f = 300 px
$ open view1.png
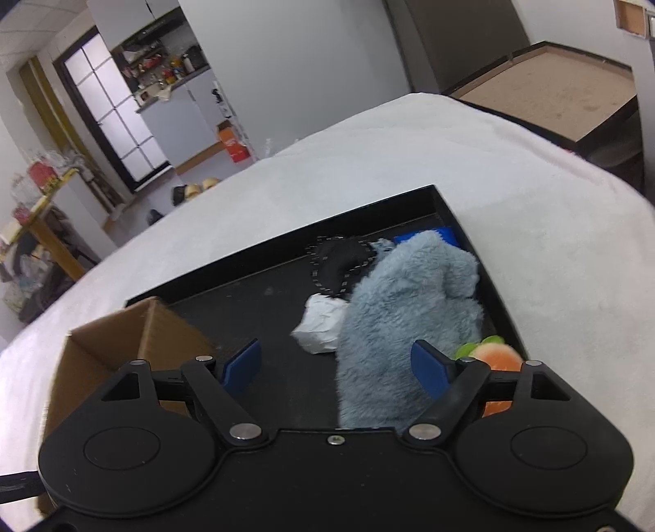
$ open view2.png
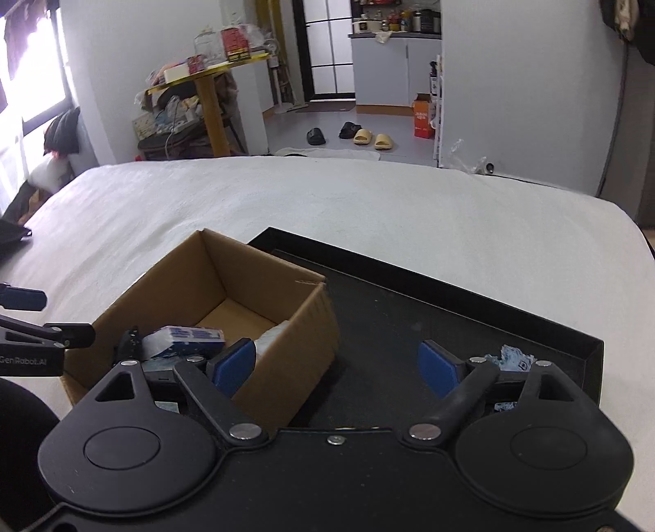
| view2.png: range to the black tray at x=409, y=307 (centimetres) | 30.3 |
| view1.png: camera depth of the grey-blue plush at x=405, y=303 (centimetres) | 15.8 |
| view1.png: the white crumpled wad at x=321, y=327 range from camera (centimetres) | 21.5 |
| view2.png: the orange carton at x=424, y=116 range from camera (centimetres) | 173.9 |
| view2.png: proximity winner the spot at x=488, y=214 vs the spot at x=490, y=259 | spot at x=490, y=259 |
